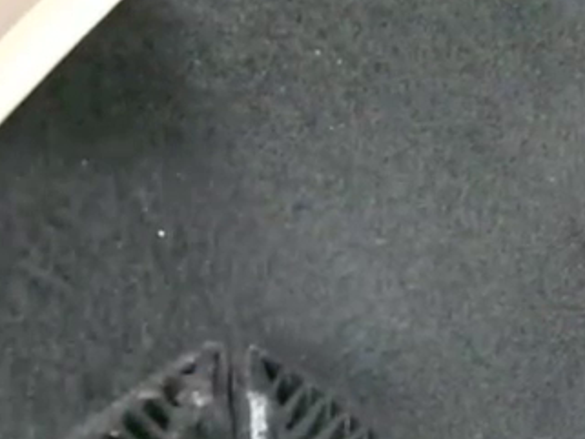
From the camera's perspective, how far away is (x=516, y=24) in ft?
0.57

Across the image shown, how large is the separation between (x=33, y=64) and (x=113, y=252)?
1.31 inches

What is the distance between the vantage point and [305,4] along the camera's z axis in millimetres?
158

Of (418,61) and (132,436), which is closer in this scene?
(132,436)

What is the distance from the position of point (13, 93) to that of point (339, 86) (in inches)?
2.31

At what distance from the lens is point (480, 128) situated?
6.57 inches

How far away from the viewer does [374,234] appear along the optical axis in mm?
156

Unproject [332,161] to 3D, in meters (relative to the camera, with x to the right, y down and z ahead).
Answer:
(0.007, -0.011, 0.155)

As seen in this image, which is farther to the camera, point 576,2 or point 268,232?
point 576,2

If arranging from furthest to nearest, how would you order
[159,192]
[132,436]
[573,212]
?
[573,212] > [159,192] > [132,436]

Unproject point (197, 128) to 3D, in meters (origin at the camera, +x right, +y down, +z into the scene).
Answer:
(-0.017, -0.016, 0.148)

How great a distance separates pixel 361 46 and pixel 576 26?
5.1cm

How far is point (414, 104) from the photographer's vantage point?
163 millimetres

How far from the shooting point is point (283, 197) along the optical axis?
0.495ft

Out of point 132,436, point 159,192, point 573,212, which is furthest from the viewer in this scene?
point 573,212

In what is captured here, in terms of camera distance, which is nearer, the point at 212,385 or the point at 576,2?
the point at 212,385

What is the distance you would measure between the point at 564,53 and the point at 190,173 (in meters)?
0.09

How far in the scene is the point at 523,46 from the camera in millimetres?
173

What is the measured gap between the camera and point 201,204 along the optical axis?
0.15 metres

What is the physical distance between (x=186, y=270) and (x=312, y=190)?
1.10 inches

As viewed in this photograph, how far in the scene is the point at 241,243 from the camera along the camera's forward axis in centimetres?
14.7

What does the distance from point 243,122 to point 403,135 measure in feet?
0.10

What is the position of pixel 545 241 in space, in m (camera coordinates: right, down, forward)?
(0.051, 0.004, 0.168)
